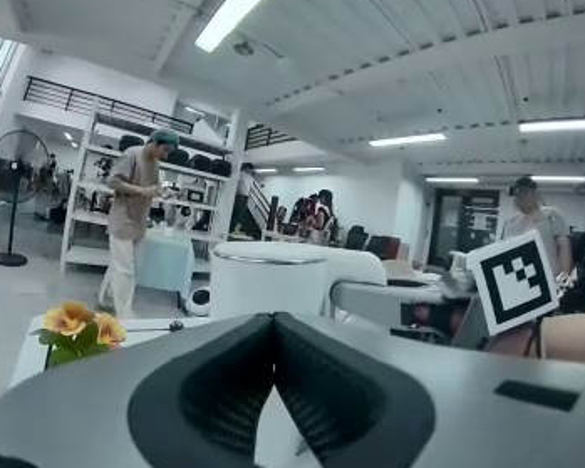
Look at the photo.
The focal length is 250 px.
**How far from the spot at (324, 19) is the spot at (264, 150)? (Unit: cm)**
380.5 centimeters

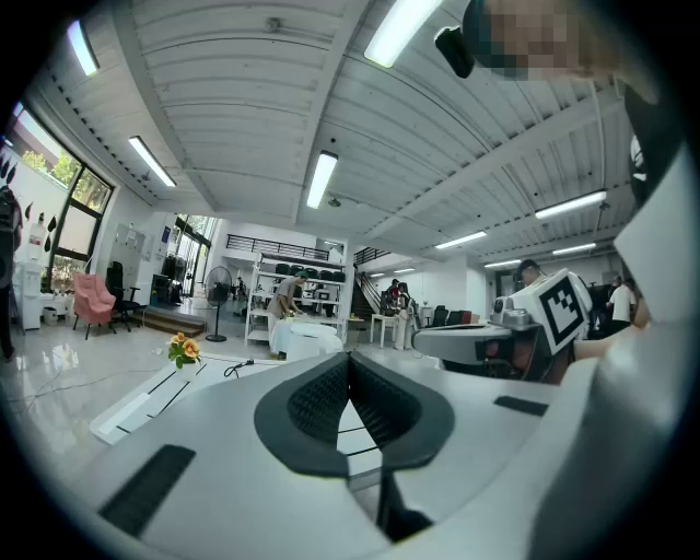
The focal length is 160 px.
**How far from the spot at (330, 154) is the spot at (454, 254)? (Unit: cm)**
454.9 centimeters

